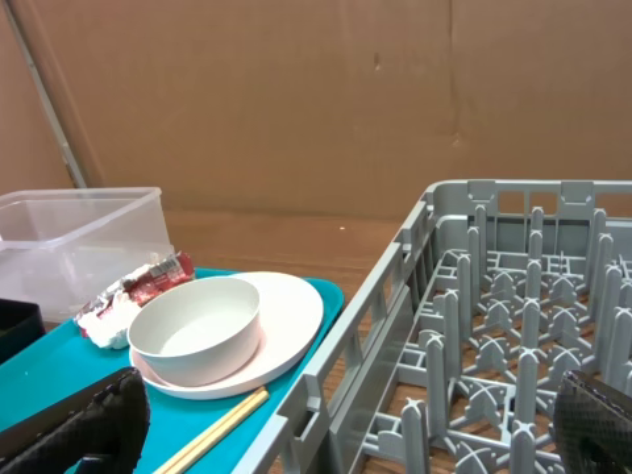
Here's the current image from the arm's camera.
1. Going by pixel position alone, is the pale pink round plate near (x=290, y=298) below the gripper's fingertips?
No.
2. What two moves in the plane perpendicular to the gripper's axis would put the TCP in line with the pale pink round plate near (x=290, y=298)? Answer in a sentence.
To line the gripper up with the pale pink round plate near (x=290, y=298) in its own frame, it should move 6.5 centimetres left and 17.9 centimetres down.
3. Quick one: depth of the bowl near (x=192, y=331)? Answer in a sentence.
The bowl near (x=192, y=331) lies at roughly 43.2 centimetres from the camera.
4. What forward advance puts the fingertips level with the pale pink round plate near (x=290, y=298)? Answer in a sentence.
Measured along the approach axis, the fingertips are short of the pale pink round plate near (x=290, y=298) by 31.4 centimetres.
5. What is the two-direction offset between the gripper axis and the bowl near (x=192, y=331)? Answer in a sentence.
The sideways and vertical offset from the gripper's axis to the bowl near (x=192, y=331) is 16.0 centimetres left and 19.6 centimetres down.
